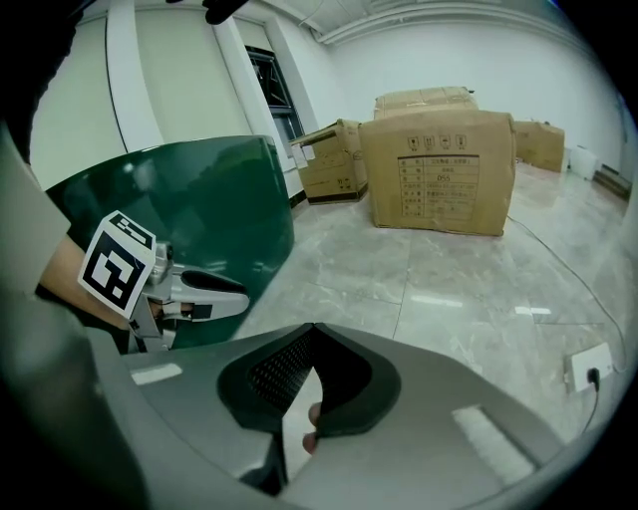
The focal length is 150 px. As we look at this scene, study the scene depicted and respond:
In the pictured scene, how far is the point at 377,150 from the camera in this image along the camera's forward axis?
1.500 ft

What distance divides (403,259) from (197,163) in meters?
0.65

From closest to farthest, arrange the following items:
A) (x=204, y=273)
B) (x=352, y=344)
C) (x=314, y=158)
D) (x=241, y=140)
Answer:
(x=352, y=344) → (x=204, y=273) → (x=241, y=140) → (x=314, y=158)

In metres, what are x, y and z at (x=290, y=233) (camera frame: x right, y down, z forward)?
(-0.129, -0.085, 0.705)

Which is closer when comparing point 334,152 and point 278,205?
point 278,205

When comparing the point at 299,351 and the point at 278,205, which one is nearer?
the point at 299,351

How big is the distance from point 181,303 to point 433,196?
0.69 metres

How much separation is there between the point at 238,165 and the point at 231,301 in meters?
0.40

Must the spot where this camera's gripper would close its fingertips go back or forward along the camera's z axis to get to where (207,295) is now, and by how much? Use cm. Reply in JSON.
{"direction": "forward", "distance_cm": 4.7}

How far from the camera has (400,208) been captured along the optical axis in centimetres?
55.1

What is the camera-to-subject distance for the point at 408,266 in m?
0.45

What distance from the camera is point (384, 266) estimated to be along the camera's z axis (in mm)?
481

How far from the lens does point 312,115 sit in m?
1.40

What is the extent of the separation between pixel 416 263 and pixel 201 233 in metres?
0.62

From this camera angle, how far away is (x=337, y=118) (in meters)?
1.74

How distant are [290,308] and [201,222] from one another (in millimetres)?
352

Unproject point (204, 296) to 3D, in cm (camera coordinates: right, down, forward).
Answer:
(-13.2, 5.3, 15.0)

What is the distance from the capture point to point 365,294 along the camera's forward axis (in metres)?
0.42

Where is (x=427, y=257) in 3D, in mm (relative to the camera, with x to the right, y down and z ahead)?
(367, 20, 444)

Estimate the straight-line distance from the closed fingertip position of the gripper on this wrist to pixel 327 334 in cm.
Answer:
2.1

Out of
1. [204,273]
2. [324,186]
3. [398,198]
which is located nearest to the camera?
[204,273]

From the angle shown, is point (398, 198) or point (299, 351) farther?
point (398, 198)

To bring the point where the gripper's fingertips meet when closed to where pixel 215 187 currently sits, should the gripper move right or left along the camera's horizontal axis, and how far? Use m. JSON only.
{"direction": "left", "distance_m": 0.254}

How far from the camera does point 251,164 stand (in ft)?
1.39

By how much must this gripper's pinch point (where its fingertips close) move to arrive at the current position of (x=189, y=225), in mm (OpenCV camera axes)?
(-282, -112, 173)

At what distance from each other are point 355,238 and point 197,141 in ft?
2.10

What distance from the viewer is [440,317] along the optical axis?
0.29 m
